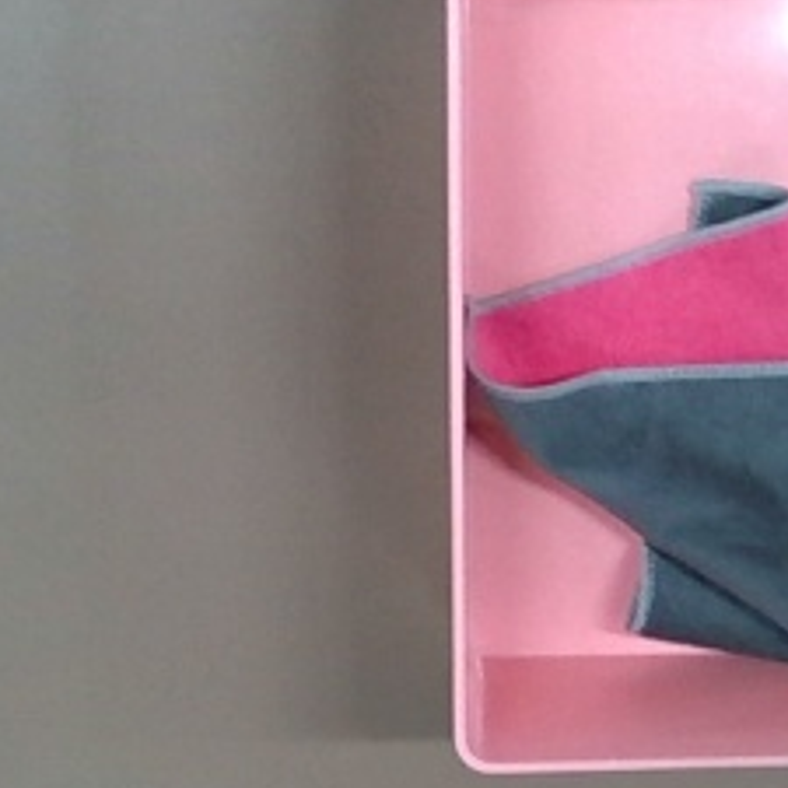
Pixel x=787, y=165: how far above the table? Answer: 0.000 m
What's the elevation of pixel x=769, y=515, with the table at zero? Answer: 0.015 m
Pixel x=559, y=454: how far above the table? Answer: 0.019 m
